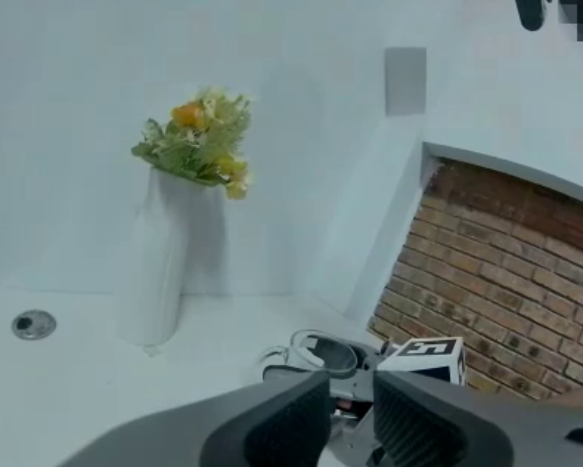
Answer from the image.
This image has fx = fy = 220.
What is the true 3D distance from the surface at (471, 330) to the surface at (396, 417) (cm)? Answer in a sentence.
=> It's about 74.1cm.
Is the camera closer to the surface at (387, 101) than to the surface at (471, 330)?
=> no
The surface at (396, 417) is it farther from camera than the surface at (359, 395)?
=> no
Estimate the distance from the camera to the surface at (498, 133). Answer in cm. Tell me briefly.
=> Depth: 48.5cm.
What's the camera's distance to the surface at (148, 238) (cm)? Answer in a sentence.
=> I'd say 27.2cm.
Given 40cm, is the surface at (430, 262) nearer the camera than that?
=> no
